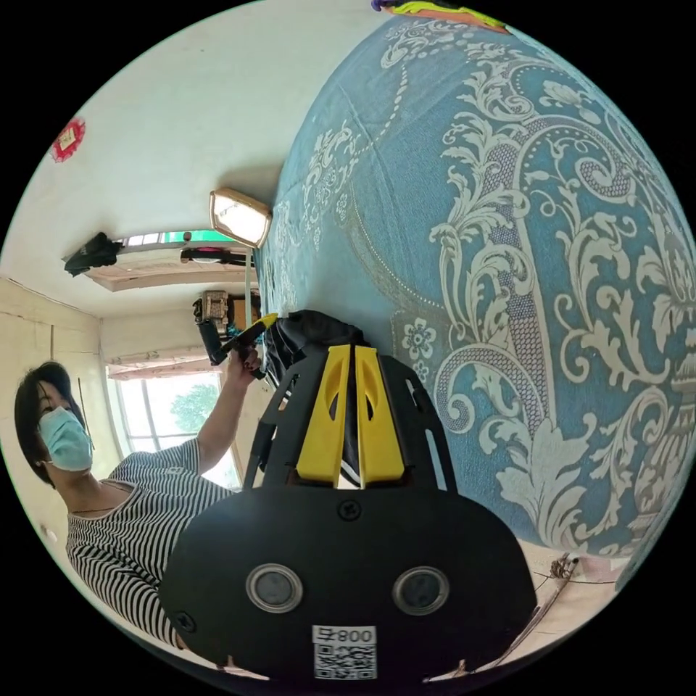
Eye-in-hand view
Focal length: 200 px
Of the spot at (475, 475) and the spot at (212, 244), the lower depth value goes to the spot at (475, 475).
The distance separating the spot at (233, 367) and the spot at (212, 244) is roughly 1012 millimetres.
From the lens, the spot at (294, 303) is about 495 millimetres away.
